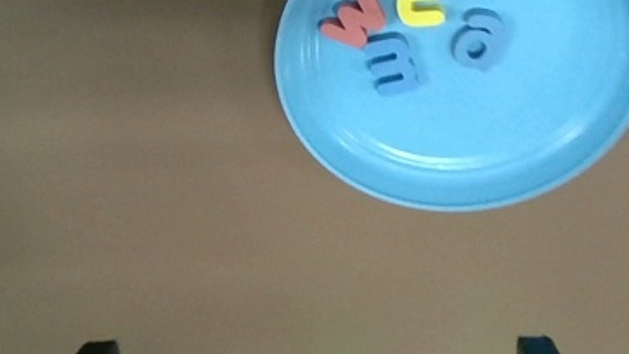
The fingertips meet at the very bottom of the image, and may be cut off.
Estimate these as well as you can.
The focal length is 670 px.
For the fingers to point right at the blue plate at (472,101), the wrist-cam view says move up.
Along where the gripper points, the separation between its tips and the blue plate is 225 mm.
Centering the tool tip on the blue plate calls for a sideways translation of 73 mm to the right.
